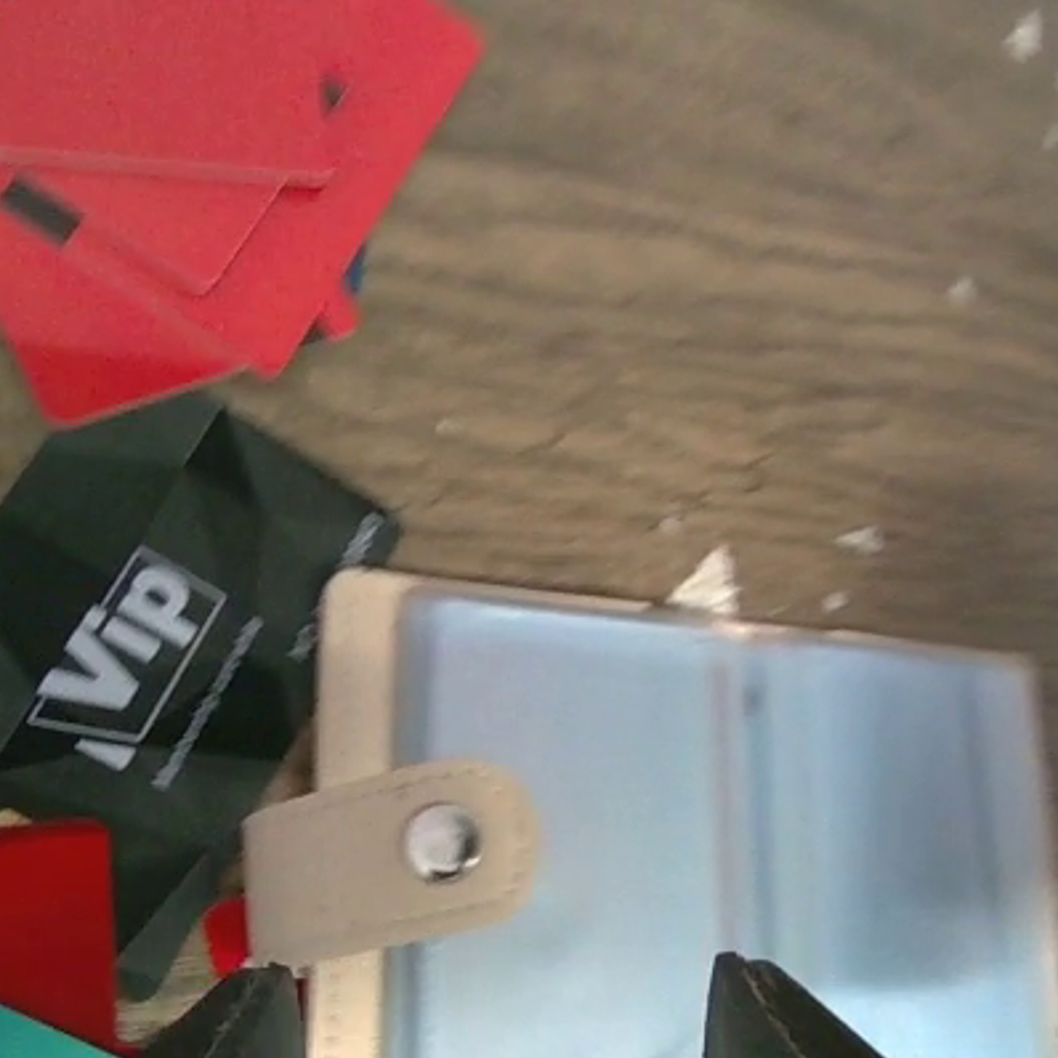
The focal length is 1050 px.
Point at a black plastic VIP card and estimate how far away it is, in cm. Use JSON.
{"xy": [107, 665], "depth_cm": 15.1}
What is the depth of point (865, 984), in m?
0.187
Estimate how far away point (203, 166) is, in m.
0.167
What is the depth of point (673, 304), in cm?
20.8
